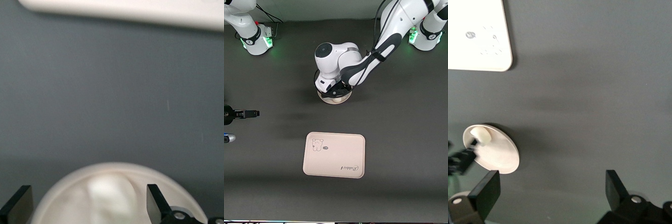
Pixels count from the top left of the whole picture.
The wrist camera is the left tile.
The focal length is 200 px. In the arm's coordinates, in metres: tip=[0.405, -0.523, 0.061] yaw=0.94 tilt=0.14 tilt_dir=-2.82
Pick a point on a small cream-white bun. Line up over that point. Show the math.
Small cream-white bun: pixel (111, 205)
Going straight down, the gripper lands at: (99, 177)
Offset right in the image: about 0.013 m
Offset up in the image: about -0.033 m
Image right, in the arm's axes = (cos(yaw), sin(yaw)) = (cos(0.94), sin(0.94)) = (0.590, 0.808)
Image up, in the arm's axes = (-sin(yaw), cos(yaw)) = (-0.808, 0.590)
Move = offset right * image right + offset up * image up = 0.013 * (0.590, 0.808) + (-0.033) * (-0.808, 0.590) = (0.034, -0.009) m
Target = tip + move = (0.405, -0.523) + (0.034, -0.009) = (0.439, -0.532) m
Distance to move = sqrt(0.034^2 + (-0.009)^2) = 0.035 m
Lined up to begin with (within 0.02 m)? 0.035 >= 0.02, so no
